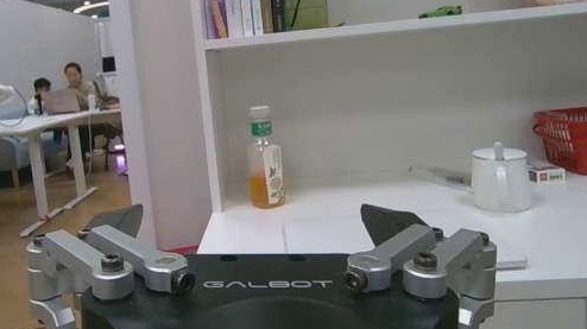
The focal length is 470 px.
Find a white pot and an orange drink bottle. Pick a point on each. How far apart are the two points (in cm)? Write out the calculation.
White pot: pixel (499, 178), depth ≈ 78.5 cm
Orange drink bottle: pixel (265, 158), depth ≈ 92.4 cm
Offset across the image ≈ 38.6 cm
Depth offset = 92.4 − 78.5 = 13.9 cm
Straight-line distance = √(offset across the image² + depth offset²) = √(38.6² + 13.9²) = 41.0 cm
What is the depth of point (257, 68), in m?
1.141
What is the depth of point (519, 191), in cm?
78.4
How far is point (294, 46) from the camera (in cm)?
112.5
